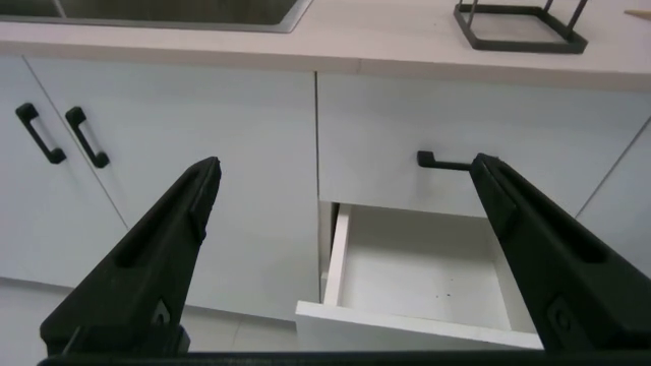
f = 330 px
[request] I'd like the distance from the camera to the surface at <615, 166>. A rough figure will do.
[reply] It's roughly 40 centimeters from the lens.
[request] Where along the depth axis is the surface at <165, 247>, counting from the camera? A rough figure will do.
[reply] The surface at <165, 247> sits about 9 centimeters away.
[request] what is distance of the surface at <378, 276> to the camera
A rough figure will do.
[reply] 61 centimeters from the camera.
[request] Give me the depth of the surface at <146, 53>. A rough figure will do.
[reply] Somewhere near 37 centimeters.
